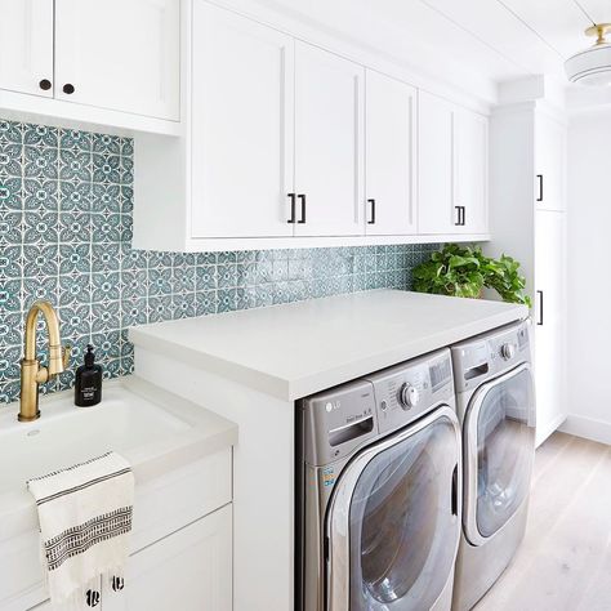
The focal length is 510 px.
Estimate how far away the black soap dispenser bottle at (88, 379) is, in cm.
151.7
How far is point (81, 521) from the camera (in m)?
1.043
